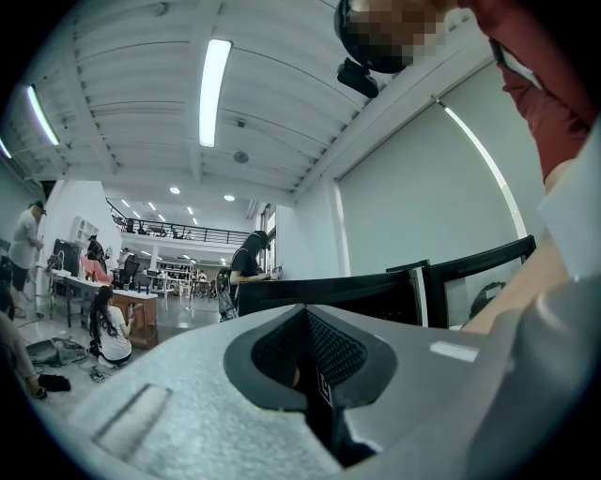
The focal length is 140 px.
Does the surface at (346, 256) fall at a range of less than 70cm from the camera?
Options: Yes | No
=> No
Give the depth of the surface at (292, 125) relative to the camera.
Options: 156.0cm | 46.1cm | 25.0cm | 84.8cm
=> 156.0cm
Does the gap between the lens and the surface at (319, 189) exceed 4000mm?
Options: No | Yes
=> No
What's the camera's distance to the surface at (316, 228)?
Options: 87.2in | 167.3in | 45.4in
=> 87.2in
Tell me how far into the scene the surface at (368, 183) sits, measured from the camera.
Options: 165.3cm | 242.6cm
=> 165.3cm
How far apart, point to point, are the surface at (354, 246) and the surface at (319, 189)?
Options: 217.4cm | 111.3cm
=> 111.3cm
